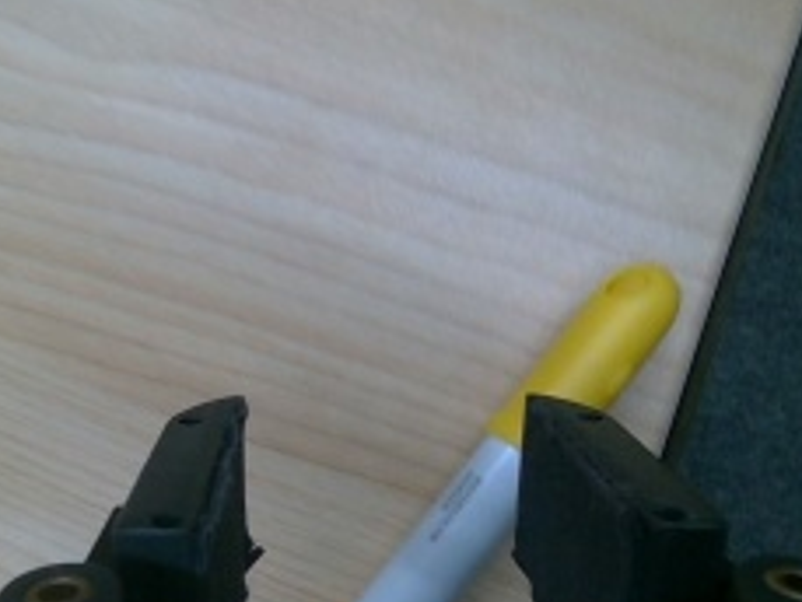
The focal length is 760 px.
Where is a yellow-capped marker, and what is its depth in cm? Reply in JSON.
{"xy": [597, 355], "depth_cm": 15.0}
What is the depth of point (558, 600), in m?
0.086
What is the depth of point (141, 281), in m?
0.165
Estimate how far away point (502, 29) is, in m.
0.171
